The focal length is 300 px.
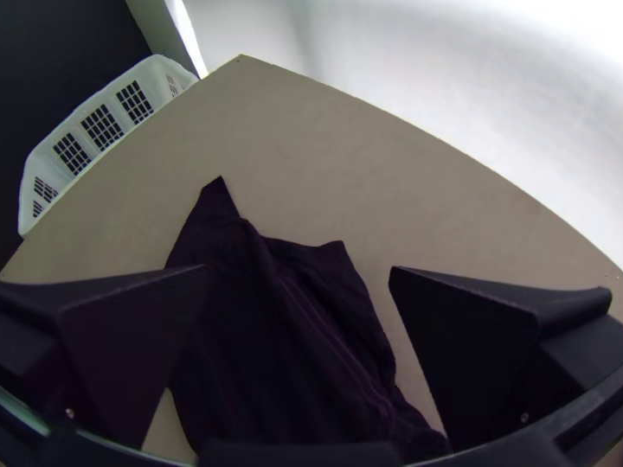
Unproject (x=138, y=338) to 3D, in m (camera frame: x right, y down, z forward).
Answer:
(-0.043, 0.028, 0.064)

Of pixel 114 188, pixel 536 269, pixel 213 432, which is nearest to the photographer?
pixel 213 432

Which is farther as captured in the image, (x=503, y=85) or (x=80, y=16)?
(x=80, y=16)

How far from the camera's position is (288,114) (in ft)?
1.346

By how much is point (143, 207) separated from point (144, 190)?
0.031 m

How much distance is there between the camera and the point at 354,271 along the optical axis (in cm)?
27.5

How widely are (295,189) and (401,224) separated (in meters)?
0.127

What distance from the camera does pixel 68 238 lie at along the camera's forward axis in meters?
0.381

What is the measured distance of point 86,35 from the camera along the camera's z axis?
32.04 inches

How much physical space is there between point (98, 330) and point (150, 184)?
1.348 feet

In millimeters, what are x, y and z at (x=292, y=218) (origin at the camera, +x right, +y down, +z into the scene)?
(-21, -16, 324)

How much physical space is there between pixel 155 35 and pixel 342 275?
1267 mm

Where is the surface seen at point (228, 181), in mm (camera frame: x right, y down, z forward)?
(-106, -66, 367)

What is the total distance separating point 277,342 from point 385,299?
0.105 m

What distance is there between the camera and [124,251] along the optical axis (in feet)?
1.129

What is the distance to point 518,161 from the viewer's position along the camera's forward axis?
35.1 centimetres

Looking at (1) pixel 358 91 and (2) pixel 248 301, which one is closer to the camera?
(2) pixel 248 301

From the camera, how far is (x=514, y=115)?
30.8cm

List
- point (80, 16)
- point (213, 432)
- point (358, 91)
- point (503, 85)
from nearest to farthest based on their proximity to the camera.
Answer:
point (213, 432) → point (503, 85) → point (358, 91) → point (80, 16)

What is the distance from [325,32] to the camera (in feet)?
1.450

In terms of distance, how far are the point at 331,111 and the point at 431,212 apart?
0.207 metres

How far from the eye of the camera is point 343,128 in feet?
1.232

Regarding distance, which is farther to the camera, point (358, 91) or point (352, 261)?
point (358, 91)
